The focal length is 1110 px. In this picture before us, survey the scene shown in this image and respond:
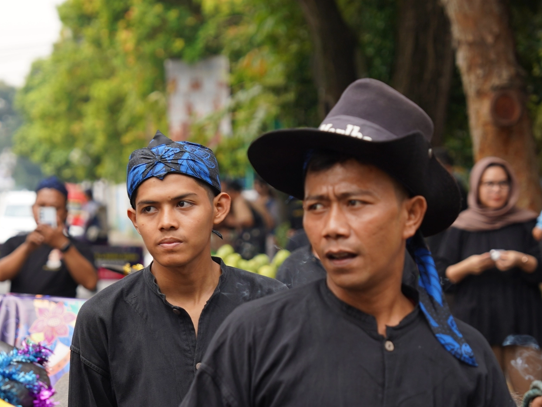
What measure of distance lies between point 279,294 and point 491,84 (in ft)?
23.5

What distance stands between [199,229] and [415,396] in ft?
3.58

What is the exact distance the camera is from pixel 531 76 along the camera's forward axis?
13.8 metres

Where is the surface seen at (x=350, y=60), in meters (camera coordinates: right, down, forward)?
(1.01, -1.86, 15.08)

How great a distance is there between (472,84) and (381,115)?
7194mm

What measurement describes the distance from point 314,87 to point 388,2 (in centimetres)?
227

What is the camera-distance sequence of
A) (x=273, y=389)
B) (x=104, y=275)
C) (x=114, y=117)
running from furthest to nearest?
(x=114, y=117), (x=104, y=275), (x=273, y=389)

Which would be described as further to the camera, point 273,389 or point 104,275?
point 104,275

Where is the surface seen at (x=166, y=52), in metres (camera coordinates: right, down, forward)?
(-2.27, -3.29, 24.38)

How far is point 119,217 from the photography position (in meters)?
45.8

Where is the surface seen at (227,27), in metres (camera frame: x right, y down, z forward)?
(-0.92, -3.63, 23.47)

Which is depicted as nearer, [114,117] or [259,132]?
[259,132]

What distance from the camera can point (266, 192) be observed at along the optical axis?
59.6 ft

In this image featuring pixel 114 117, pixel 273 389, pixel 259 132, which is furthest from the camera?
pixel 114 117

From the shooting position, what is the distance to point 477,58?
31.5 ft

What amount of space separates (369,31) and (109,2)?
1041 centimetres

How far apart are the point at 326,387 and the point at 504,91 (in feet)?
24.0

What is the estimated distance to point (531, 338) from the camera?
5376 millimetres

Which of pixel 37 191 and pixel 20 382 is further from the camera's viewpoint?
pixel 37 191

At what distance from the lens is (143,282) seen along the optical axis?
11.4 ft

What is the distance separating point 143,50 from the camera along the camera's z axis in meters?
24.5

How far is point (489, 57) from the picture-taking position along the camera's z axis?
9588 millimetres

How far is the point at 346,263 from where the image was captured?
8.42 feet
